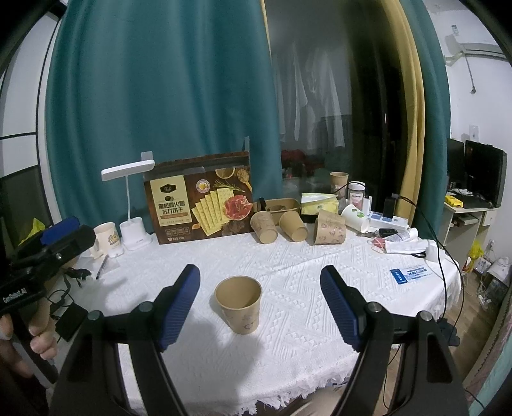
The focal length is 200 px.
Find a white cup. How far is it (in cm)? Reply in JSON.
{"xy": [107, 243], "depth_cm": 50.7}
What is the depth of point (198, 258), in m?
0.52
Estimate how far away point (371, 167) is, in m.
1.08
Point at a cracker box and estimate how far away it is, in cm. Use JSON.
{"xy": [198, 198], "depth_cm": 56.5}
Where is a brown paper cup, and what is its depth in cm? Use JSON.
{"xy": [239, 293], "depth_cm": 31.5}
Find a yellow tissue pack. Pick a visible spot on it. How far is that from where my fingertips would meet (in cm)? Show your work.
Where the fingertips would meet: at (260, 268), depth: about 12.9 cm
Yellow tissue pack: at (312, 203), depth: about 61.7 cm
Ahead = object depth - fingertip depth = 61.7 - 12.9 = 48.8 cm
Right of the fingertips: about 17.0 cm
Down from the fingertips: about -7.3 cm
Distance = sqrt(ahead^2 + right^2 + down^2) = sqrt(48.8^2 + 17.0^2 + (-7.3)^2) = 52.2 cm
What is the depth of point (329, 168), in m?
1.37
